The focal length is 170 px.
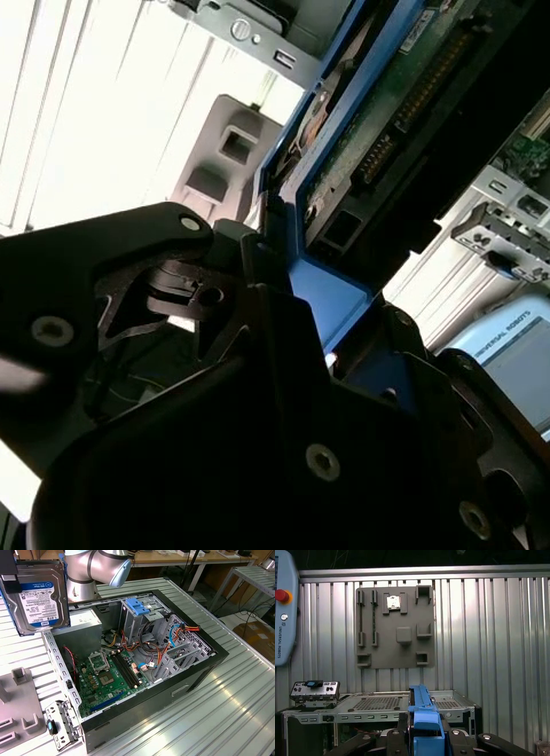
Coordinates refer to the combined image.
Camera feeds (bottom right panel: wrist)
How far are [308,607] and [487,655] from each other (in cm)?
50.6

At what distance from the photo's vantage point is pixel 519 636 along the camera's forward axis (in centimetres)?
46.1

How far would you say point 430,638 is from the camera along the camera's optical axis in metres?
0.454

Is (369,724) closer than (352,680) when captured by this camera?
Yes

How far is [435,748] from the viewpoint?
0.109m

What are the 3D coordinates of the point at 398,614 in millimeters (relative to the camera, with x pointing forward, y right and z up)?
(452, -36, 109)

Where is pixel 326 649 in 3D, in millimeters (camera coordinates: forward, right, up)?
(460, -233, 14)

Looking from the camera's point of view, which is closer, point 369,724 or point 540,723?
point 369,724

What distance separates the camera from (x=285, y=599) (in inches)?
16.31

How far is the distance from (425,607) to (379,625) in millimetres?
132

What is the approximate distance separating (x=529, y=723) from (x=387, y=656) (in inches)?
16.73

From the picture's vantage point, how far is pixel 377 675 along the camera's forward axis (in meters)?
0.457

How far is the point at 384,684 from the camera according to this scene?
17.96 inches

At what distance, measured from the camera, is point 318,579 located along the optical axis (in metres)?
0.462

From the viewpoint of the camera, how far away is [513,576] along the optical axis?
1.520 feet

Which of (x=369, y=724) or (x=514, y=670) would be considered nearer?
(x=369, y=724)

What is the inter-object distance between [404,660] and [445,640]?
0.123m

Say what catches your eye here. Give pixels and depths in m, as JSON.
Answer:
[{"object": "disk", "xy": [423, 714], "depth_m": 0.124}]
